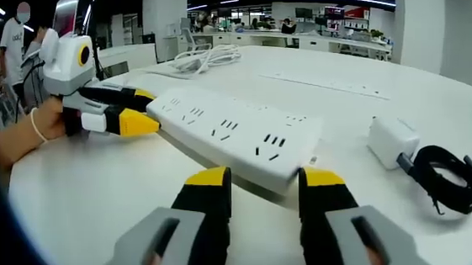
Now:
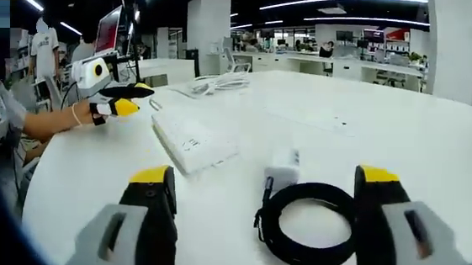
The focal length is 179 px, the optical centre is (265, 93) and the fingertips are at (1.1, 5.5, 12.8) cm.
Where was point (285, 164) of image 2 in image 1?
[412, 136]
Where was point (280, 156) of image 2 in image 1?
[398, 129]
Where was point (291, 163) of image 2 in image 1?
[414, 134]
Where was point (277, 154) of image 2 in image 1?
[393, 128]
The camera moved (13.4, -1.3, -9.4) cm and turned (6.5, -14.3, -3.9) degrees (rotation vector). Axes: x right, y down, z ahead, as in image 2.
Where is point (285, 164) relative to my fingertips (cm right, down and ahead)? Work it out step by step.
In image 1: (412, 136)
Lens distortion: too large to triangulate
Estimated depth ≈ 17.0 cm
Right of the camera ≈ 2.0 cm
Down from the camera ≈ 7.3 cm
Offset = (right, down, depth) - fingertips = (2.0, 7.3, 17.0) - (1.1, 5.5, 12.8) = (0.9, 1.8, 4.2) cm
If I closed now, would that point be between the fingertips? no
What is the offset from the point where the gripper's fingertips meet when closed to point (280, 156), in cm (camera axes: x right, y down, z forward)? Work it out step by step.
In image 1: (398, 129)
Lens distortion: too large to triangulate
Estimated depth ≈ 18.6 cm
Right of the camera ≈ 1.6 cm
Down from the camera ≈ 6.9 cm
Offset = (right, down, depth) - fingertips = (1.6, 6.9, 18.6) - (1.1, 5.5, 12.8) = (0.5, 1.4, 5.8) cm
If I closed now, would that point be between the fingertips? no
